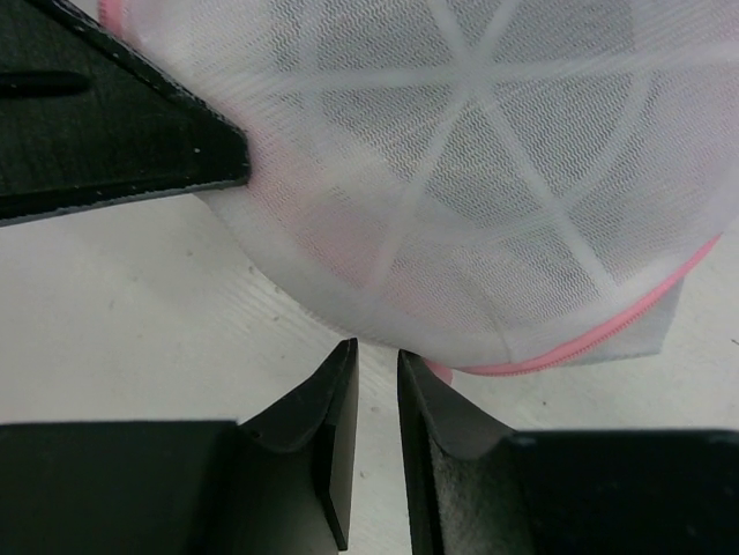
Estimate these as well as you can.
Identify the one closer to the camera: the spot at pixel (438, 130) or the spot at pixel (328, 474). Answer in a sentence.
The closer one is the spot at pixel (328, 474).

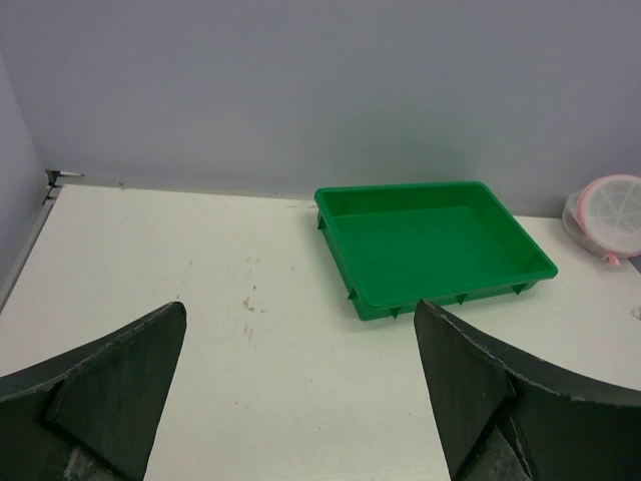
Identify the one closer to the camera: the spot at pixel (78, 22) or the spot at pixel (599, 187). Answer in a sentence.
The closer one is the spot at pixel (78, 22).

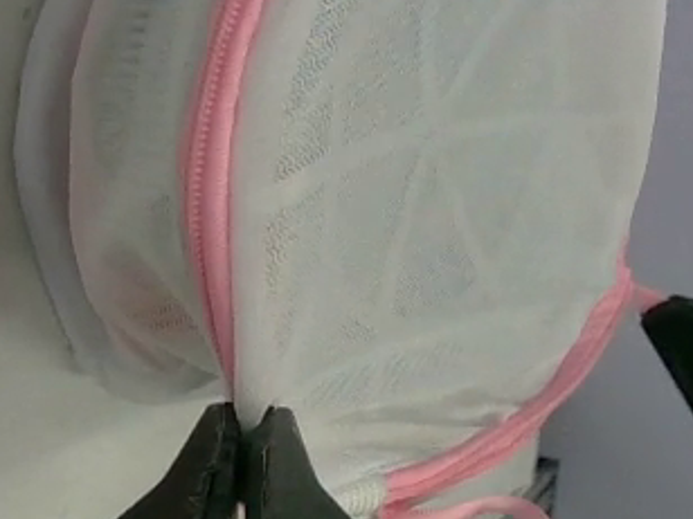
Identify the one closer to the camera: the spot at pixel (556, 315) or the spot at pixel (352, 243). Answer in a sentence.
The closer one is the spot at pixel (352, 243).

